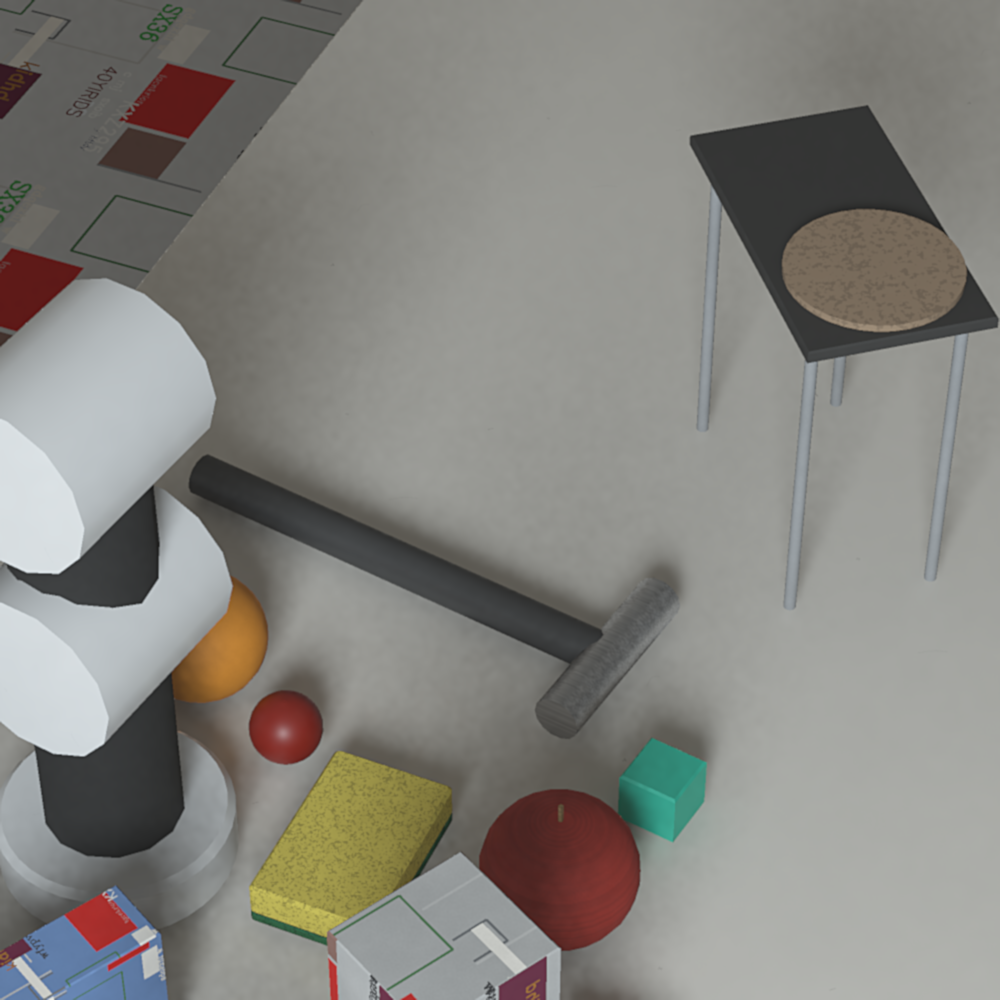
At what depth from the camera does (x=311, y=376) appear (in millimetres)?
1957

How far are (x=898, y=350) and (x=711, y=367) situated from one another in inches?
5.87

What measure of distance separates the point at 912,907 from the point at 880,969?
45 millimetres

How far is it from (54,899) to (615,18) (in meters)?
0.863

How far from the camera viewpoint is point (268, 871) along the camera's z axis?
163.9cm

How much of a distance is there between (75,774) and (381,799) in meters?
0.170

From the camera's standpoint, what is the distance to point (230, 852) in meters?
1.660

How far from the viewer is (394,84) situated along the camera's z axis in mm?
2175

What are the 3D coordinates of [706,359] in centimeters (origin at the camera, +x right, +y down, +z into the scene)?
(12.0, -8.2, 188.2)

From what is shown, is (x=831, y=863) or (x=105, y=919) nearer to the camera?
(x=105, y=919)

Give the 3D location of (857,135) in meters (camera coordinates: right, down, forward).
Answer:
(0.198, -0.202, 1.794)

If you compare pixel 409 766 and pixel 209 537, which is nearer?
pixel 209 537

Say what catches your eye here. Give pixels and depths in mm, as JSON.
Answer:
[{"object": "hammer", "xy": [462, 591], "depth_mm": 1790}, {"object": "coaster", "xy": [874, 270], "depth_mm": 1701}]

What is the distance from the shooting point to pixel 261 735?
1.704 m

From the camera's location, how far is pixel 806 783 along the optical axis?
171.8 centimetres

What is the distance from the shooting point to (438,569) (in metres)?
1.799

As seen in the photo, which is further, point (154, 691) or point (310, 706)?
point (310, 706)

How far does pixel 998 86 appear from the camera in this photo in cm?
217.4
